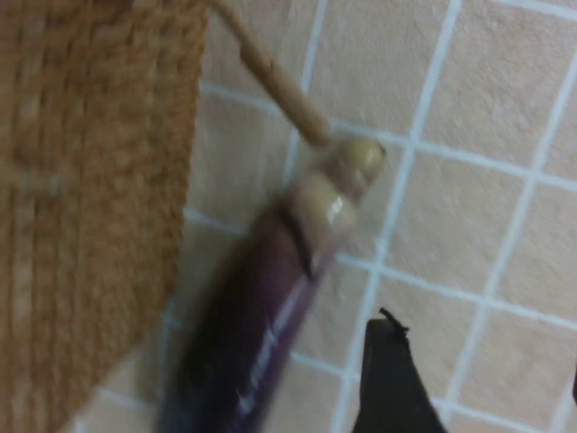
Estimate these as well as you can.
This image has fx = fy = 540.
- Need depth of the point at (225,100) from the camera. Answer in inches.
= 7.6
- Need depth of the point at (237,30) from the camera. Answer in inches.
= 7.1
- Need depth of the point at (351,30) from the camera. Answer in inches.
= 6.9
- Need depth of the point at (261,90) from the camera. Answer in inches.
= 7.4
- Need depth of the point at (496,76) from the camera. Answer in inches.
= 6.7
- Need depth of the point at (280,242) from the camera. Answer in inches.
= 6.8
